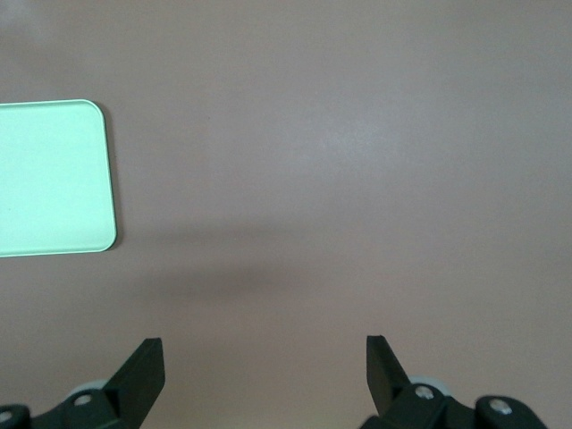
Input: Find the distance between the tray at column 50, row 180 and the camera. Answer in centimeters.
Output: 60.5 cm
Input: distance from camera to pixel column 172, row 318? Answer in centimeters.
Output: 63.6 cm
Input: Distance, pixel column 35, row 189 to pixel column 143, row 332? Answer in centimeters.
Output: 31.9 cm
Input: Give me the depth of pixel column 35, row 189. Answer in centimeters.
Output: 60.7 cm
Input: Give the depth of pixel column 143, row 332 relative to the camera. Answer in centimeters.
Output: 64.0 cm
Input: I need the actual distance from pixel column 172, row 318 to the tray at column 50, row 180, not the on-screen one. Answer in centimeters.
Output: 32.9 cm
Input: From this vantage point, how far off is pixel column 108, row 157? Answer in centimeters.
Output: 60.3 cm
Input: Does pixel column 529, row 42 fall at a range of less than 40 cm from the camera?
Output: No
